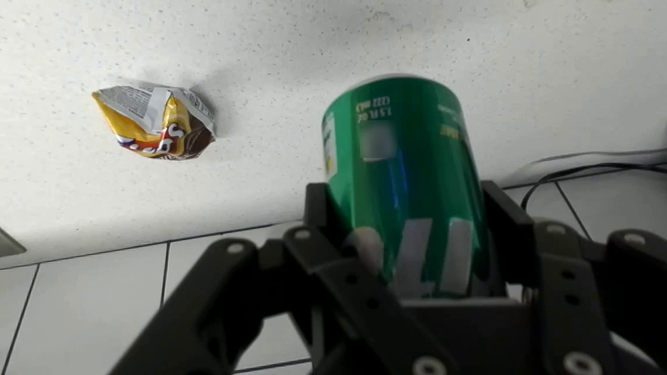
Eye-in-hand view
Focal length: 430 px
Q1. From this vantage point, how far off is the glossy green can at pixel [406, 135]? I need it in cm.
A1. The depth is 13.9 cm.

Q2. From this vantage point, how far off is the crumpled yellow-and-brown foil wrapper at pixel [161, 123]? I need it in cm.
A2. The depth is 39.8 cm.

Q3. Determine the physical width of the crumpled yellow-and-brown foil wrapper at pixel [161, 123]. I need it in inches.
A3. Maybe 4.2 in.

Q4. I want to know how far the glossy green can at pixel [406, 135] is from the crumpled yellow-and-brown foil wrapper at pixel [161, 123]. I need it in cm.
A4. Approximately 31.4 cm.

